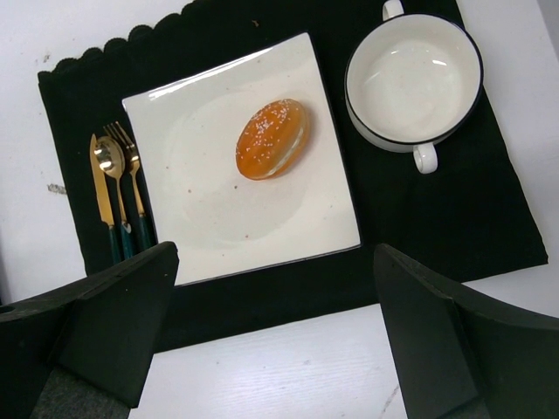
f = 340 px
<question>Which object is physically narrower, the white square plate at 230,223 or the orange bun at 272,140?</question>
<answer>The orange bun.</answer>
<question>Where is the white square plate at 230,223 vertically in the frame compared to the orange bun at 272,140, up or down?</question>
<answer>Down.</answer>
